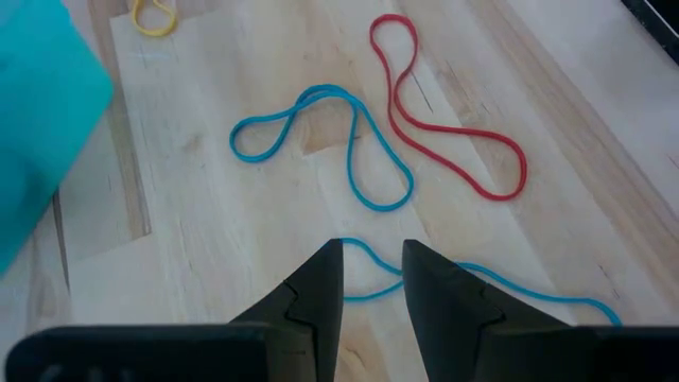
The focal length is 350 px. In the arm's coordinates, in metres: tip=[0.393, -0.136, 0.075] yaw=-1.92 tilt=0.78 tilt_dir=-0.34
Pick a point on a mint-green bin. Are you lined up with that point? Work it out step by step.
Mint-green bin: at (55, 81)
Where the gripper would land if lowered vertically: (365, 287)
Gap right in the picture ≈ -0.148 m
Gap up in the picture ≈ 0.090 m
Picture right, in the arm's axes = (cos(yaw), sin(yaw)) = (cos(-1.92), sin(-1.92)) = (-0.342, -0.940)
Picture up, in the arm's axes = (-sin(yaw), cos(yaw)) = (0.940, -0.342)
Move = gap right * picture right + gap up * picture up = -0.148 * (-0.342, -0.940) + 0.090 * (0.940, -0.342) = (0.135, 0.108) m
Goal = tip + move = (0.393, -0.136) + (0.135, 0.108) = (0.528, -0.028) m
Length of the move = sqrt(0.135^2 + 0.108^2) = 0.173 m
Lined up (within 0.02 m)? 0.173 >= 0.02, so no
